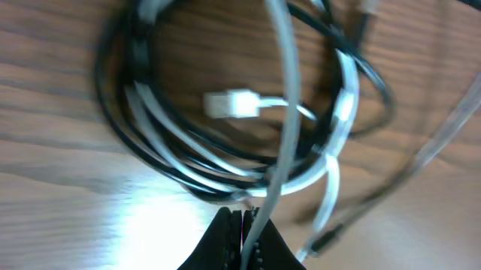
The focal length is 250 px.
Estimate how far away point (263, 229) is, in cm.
7.3
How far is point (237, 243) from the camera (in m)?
0.074
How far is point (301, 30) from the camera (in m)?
0.138
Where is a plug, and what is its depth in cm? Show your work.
Position in the image: (234, 103)
Edge pixels: (205, 105), (260, 102)
Size in the image = √((260 - 205)² + (105 - 102)²) = 55 px
True size ≈ 3.1 cm
Depth = focal length · true size / size in the image = 250 · 3.1 / 55 = 14.1 cm
